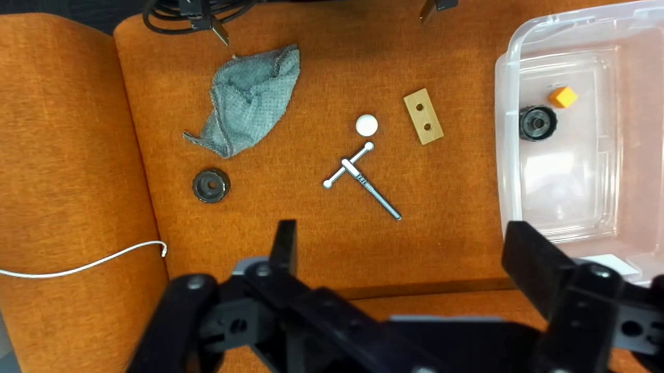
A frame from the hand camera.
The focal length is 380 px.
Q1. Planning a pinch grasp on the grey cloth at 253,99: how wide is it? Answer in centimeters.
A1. 12.6

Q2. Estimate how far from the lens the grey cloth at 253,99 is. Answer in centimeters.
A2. 63.2

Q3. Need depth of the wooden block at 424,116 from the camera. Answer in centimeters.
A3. 65.3

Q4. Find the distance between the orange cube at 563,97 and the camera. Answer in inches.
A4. 24.4

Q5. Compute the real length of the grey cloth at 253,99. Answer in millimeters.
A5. 201

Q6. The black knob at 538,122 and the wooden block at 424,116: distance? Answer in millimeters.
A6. 186

